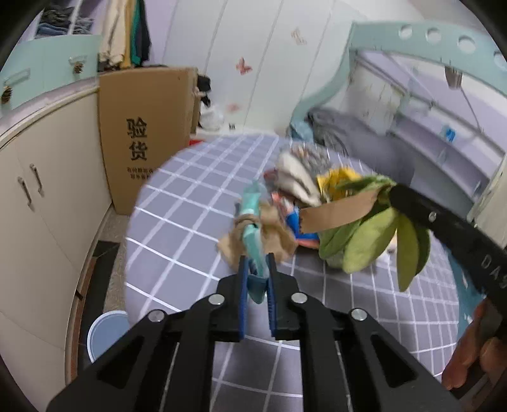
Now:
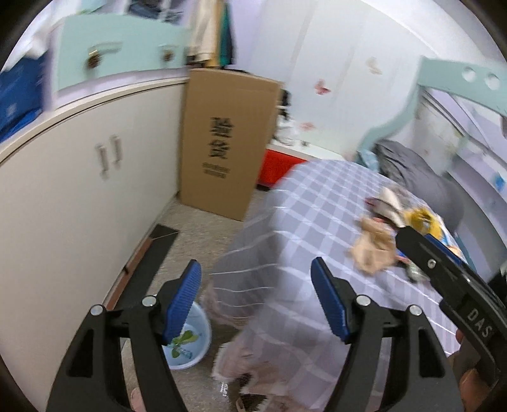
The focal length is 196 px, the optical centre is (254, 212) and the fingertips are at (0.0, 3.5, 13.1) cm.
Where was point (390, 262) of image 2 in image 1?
[283, 251]
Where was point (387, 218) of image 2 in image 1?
[285, 191]
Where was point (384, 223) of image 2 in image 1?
[282, 199]
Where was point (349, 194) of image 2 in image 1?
[238, 170]
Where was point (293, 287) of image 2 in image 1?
[134, 304]
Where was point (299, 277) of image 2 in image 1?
[142, 293]
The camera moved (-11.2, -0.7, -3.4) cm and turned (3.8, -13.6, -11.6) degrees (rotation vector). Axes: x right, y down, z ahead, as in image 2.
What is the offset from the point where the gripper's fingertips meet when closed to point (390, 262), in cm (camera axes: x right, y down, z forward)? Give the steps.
Match in image 1: (283, 251)
Lens distortion: too large to triangulate
Estimated depth ≈ 19.3 cm
Right of the camera ≈ 16.7 cm
Down from the camera ≈ 6.3 cm
Offset = (right, down, depth) − fingertips = (16.7, 6.3, 19.3) − (0.0, 3.5, 13.1) = (16.7, 2.8, 6.2) cm
If I closed now, would that point be between the fingertips? no
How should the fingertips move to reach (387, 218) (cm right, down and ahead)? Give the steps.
Match in image 1: (285, 191)
Lens distortion: too large to triangulate
Estimated depth ≈ 25.8 cm
Right of the camera ≈ 20.9 cm
Down from the camera ≈ 1.0 cm
Offset = (right, down, depth) − fingertips = (20.9, 1.0, 25.8) − (0.0, 3.5, 13.1) = (20.9, -2.5, 12.7) cm
If I closed now, would that point be between the fingertips? no
